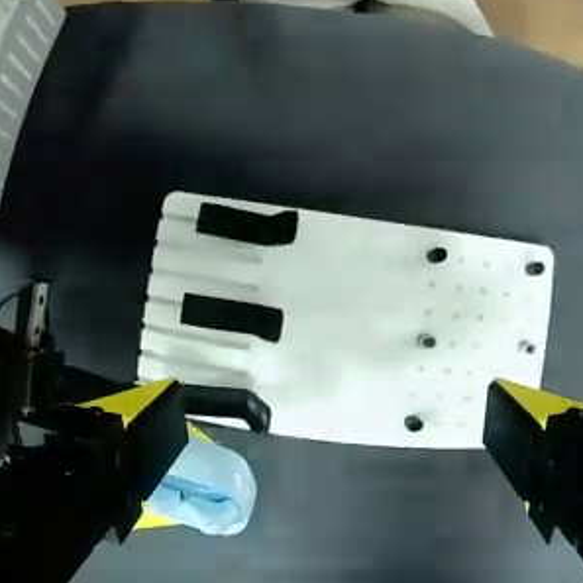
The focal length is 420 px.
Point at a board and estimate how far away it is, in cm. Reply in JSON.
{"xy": [373, 317], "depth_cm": 28.2}
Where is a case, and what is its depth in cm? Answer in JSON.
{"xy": [211, 493], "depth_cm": 12.6}
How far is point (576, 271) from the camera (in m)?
0.306
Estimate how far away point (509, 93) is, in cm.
32.5
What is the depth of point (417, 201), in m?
0.303
